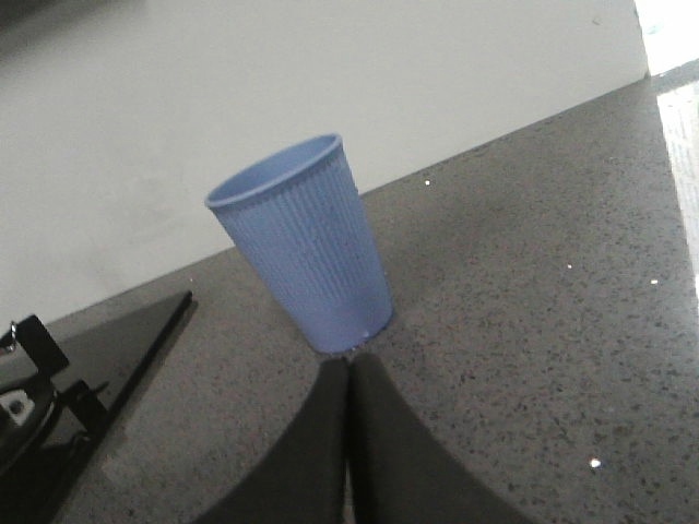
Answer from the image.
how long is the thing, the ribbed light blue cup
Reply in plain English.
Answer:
Roughly 12.5 centimeters at its longest.
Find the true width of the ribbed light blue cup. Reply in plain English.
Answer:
Probably around 6.5 centimeters.
